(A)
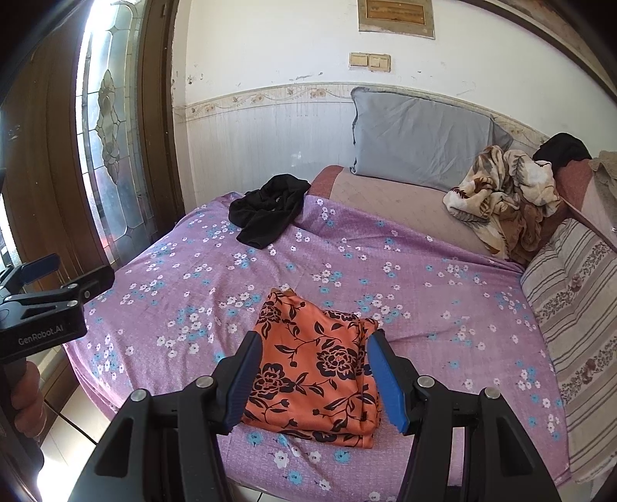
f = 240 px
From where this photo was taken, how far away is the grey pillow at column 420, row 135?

69.6 cm from the camera.

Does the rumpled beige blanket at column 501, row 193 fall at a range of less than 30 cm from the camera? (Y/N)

N

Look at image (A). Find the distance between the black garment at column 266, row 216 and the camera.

Close to 78.0 cm.

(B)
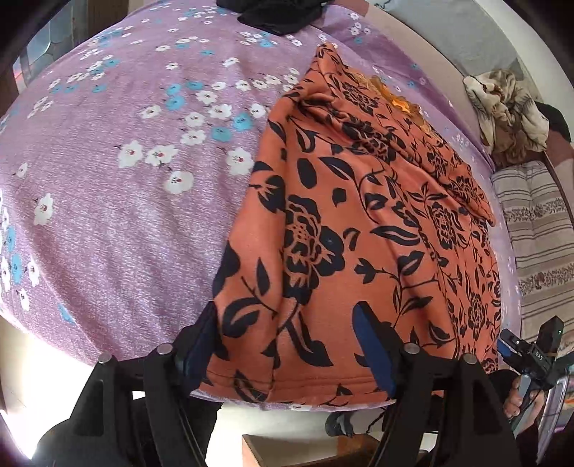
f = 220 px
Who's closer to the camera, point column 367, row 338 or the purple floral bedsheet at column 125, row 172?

Going with point column 367, row 338.

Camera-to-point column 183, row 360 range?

6.4 cm or so.

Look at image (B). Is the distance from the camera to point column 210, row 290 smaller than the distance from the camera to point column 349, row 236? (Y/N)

Y

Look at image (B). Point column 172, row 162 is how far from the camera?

About 13.2 cm from the camera.

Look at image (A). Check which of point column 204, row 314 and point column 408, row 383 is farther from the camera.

Point column 204, row 314 is deeper.

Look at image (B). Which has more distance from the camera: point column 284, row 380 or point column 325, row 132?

Point column 325, row 132 is more distant.

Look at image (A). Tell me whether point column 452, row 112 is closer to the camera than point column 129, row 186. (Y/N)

Y

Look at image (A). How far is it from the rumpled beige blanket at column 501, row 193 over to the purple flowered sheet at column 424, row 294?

Around 49.0 cm.

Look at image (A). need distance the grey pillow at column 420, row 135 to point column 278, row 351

Roughly 84.1 cm in a straight line.

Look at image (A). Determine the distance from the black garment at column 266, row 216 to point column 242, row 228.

roughly 11.2 cm

